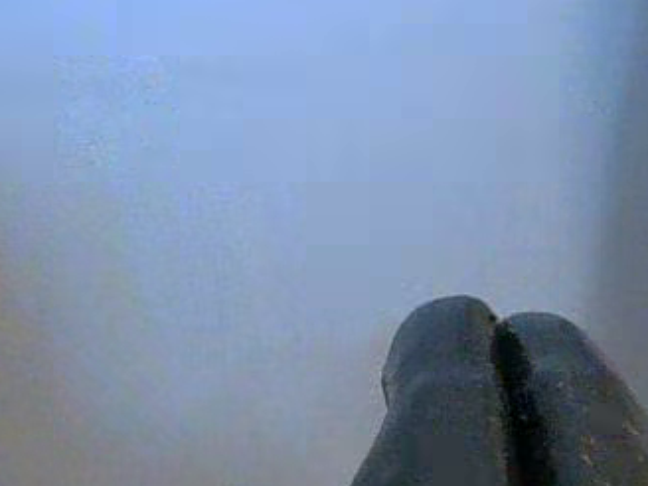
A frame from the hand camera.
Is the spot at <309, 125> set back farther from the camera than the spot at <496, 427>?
Yep

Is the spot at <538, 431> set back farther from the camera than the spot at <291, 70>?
Nope

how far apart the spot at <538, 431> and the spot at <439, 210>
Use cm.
47.0

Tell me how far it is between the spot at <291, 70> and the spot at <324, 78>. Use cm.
2.1

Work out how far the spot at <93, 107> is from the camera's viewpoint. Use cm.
54.6

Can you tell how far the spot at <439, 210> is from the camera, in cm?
53.4

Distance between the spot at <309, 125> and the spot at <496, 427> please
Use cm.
46.2

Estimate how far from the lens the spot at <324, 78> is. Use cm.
50.4

